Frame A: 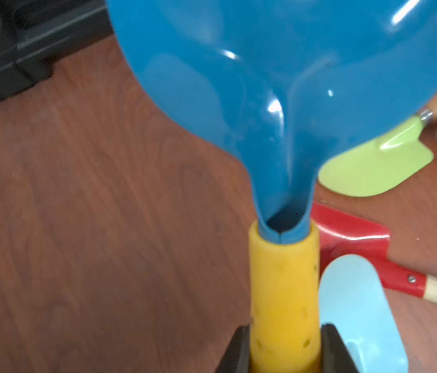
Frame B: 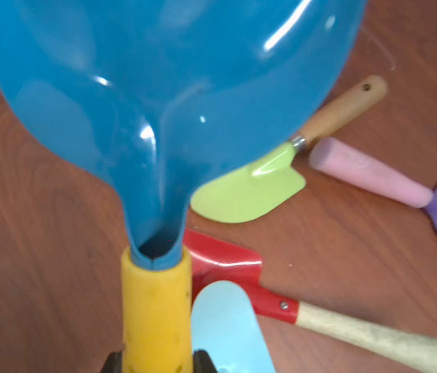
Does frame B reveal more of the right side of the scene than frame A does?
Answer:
Yes
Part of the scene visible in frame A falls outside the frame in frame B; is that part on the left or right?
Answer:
Left
